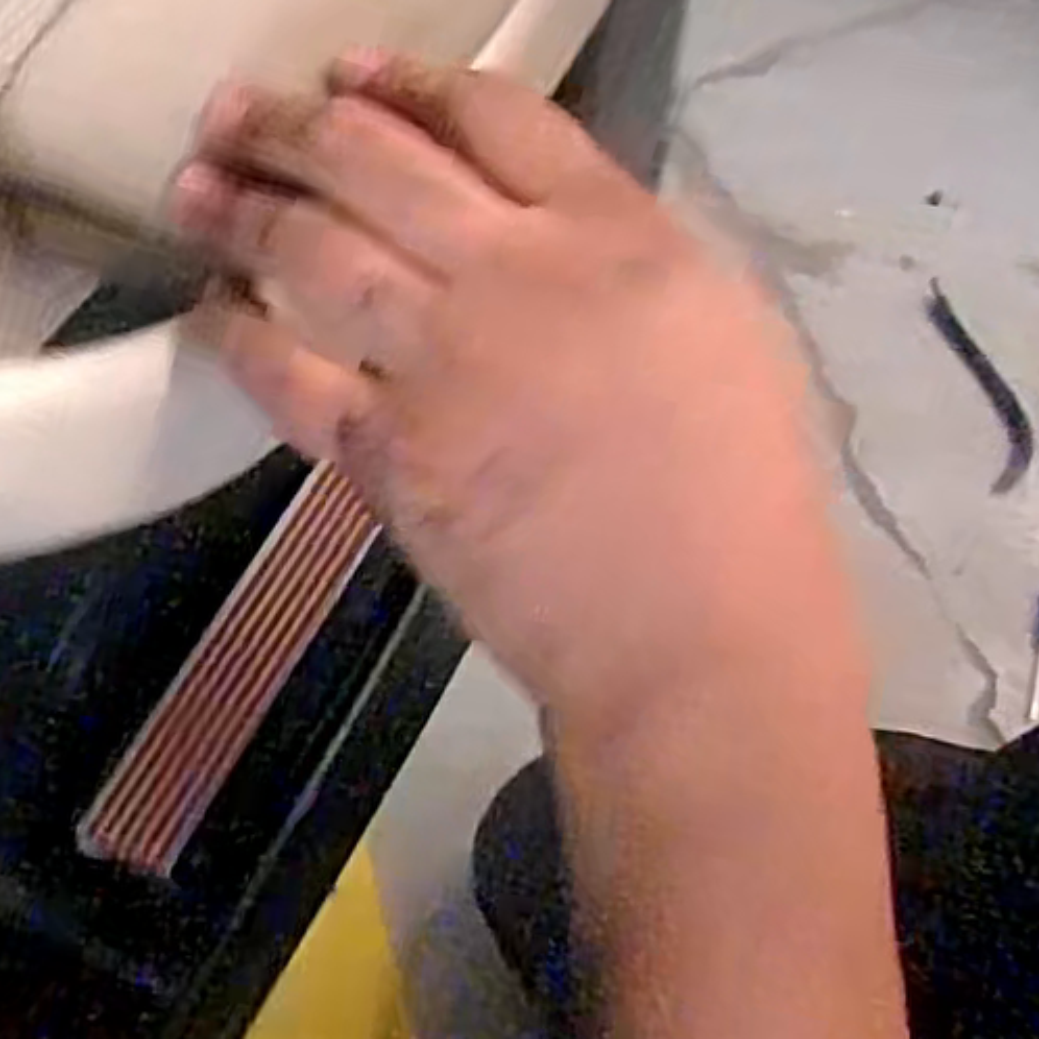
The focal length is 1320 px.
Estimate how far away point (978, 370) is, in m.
1.273
